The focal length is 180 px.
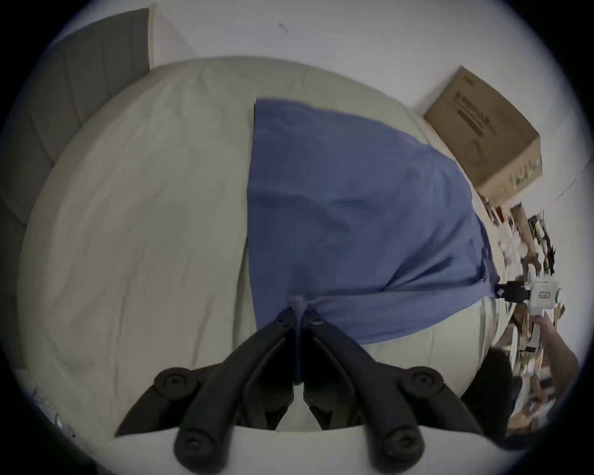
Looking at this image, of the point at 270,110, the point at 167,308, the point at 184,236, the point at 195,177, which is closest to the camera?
the point at 167,308

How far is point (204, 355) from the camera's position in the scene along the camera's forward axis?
0.355ft

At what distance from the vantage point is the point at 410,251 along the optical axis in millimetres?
208

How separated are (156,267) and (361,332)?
0.21m

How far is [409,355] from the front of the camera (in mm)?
155

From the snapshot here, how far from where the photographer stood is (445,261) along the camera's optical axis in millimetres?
214

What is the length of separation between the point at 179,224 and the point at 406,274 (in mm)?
260

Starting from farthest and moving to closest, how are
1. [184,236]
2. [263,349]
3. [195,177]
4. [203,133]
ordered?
1. [203,133]
2. [195,177]
3. [184,236]
4. [263,349]

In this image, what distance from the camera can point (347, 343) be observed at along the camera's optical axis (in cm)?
6.9

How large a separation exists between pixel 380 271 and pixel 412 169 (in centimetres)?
24.5

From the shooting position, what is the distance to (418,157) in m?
0.32

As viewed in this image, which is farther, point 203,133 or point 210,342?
point 203,133

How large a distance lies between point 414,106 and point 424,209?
1.01 metres

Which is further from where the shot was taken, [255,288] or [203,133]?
[203,133]

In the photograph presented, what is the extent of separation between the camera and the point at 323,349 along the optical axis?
0.222 feet

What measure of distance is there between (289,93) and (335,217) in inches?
13.01

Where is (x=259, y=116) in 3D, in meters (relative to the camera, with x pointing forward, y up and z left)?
(0.237, 0.198, 0.062)

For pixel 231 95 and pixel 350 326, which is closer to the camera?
pixel 350 326

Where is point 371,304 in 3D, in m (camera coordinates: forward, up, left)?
(0.169, -0.071, -0.080)

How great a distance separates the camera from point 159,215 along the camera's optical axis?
0.14 meters

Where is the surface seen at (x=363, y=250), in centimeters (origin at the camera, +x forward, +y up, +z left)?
(19.2, -1.4, -7.5)

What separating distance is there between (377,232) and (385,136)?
10.29 inches

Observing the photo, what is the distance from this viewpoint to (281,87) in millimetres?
315
